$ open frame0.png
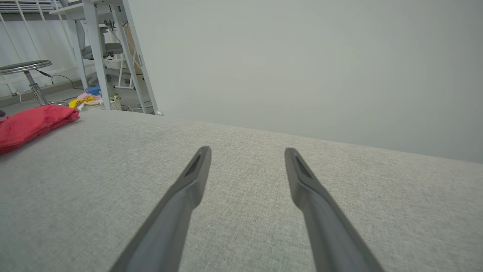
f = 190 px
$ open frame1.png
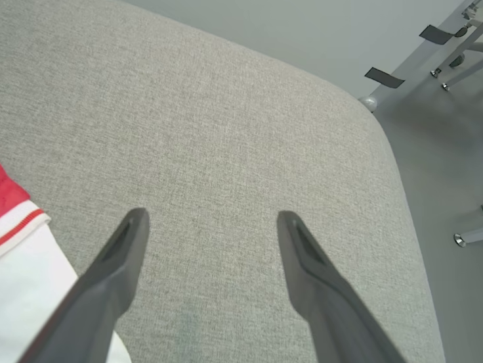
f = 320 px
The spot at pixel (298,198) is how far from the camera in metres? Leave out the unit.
0.255
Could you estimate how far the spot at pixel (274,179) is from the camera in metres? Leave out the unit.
0.254
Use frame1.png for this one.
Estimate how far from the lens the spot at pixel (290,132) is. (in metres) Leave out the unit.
0.293
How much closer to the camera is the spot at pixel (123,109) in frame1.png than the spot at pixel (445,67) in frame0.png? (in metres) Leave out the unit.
0.107
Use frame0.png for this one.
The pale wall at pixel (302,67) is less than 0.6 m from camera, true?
yes
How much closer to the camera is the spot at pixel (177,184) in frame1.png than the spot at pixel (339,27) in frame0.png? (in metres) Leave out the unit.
0.164
